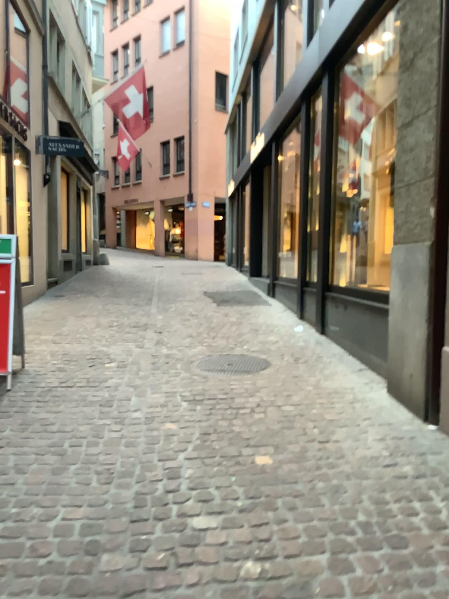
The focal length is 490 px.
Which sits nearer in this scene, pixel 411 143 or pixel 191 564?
pixel 191 564

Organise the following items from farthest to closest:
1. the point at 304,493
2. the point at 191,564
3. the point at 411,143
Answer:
the point at 411,143, the point at 304,493, the point at 191,564

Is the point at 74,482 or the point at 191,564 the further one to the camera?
the point at 74,482

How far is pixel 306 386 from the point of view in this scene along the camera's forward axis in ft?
12.7

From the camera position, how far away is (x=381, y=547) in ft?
6.27

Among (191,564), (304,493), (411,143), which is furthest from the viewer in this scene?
(411,143)

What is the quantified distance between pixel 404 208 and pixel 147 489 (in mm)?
2441

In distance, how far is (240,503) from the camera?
2246mm

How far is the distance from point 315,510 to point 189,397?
161 cm

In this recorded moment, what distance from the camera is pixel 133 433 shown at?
300cm

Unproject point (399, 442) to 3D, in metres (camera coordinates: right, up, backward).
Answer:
(1.03, -0.87, -2.85)

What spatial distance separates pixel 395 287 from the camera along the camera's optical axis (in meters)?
3.48

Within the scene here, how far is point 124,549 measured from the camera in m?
1.95

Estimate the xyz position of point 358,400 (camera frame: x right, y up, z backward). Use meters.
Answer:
(0.97, -0.78, -3.56)

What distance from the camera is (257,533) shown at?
2.03 meters

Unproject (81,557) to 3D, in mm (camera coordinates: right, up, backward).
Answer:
(-551, -1026, -1908)

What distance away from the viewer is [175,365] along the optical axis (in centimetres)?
447

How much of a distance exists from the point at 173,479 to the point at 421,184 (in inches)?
95.3

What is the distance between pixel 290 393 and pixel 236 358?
3.39 feet

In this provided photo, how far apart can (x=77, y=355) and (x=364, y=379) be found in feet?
8.62

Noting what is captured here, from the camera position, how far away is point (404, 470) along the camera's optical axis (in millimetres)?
2508

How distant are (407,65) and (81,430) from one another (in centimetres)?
311
